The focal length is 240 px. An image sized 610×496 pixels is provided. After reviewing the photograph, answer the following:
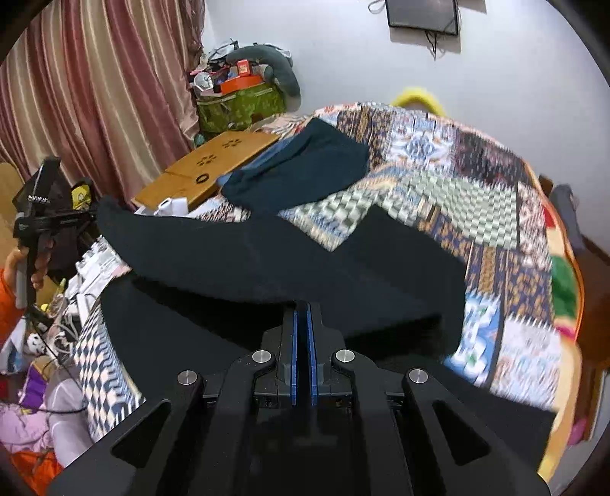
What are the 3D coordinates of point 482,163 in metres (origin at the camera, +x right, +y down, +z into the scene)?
(0.467, -0.225, 0.425)

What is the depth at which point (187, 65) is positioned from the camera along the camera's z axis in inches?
50.45

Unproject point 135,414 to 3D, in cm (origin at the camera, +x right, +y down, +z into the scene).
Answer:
(-4.6, 4.5, 4.3)

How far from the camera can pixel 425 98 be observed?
1.02 m

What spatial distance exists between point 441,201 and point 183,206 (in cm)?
60.6

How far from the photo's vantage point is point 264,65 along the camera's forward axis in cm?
121.8

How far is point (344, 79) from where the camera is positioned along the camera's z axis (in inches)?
48.24

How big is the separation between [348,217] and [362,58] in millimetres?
1391

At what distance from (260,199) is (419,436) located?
18.06 inches

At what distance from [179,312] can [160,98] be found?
70.17 inches

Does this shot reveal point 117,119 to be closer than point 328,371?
No

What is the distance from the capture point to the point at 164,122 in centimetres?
131.5

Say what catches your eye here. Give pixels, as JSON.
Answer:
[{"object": "dark screen", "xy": [421, 15]}, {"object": "pants", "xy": [236, 260]}]

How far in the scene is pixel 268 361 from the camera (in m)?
0.07

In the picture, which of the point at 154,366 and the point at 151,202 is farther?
the point at 151,202

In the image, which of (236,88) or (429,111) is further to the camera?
(236,88)

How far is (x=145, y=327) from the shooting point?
0.643ft

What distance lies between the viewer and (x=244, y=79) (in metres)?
1.21
